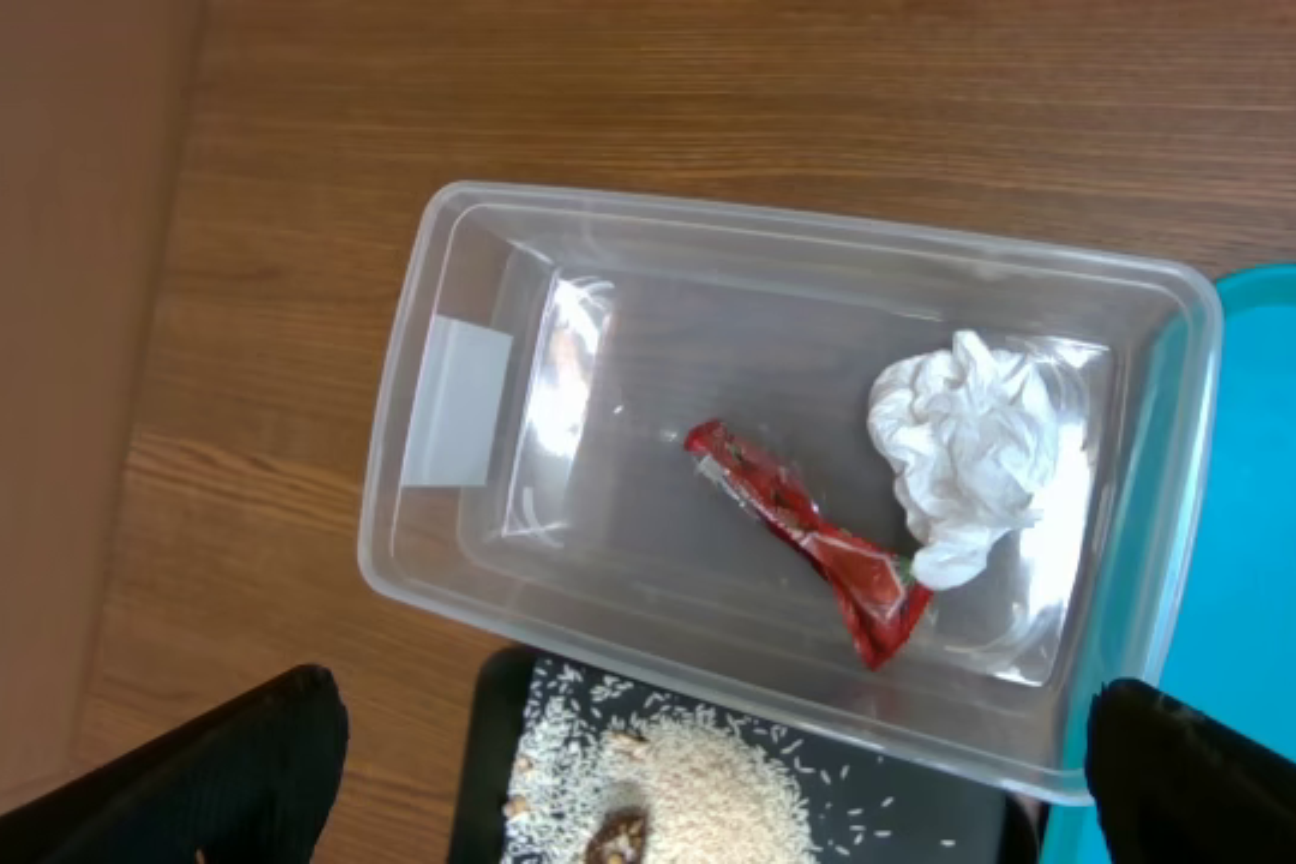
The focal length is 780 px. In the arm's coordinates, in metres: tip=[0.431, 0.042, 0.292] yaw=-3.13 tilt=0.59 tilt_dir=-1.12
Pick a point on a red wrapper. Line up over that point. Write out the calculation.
Red wrapper: pixel (879, 598)
Where the gripper would land: (880, 551)
Error right in the picture ≈ 0.000 m
Error up in the picture ≈ -0.021 m
Picture right, in the arm's axes = (cos(yaw), sin(yaw)) = (cos(-3.13), sin(-3.13)) = (-1.000, -0.012)
Picture up, in the arm's axes = (-sin(yaw), cos(yaw)) = (0.012, -1.000)
Move = error right · picture right + error up · picture up = 0.000 · (-1.000, -0.012) + (-0.021) · (0.012, -1.000) = (0.000, 0.021) m
Goal = tip + move = (0.431, 0.042) + (0.000, 0.021) = (0.431, 0.063) m
Distance to move = √(0.000² + 0.021²) = 0.021 m
Lined up before moving (within 0.02 m)? 0.021 ≥ 0.02, so no
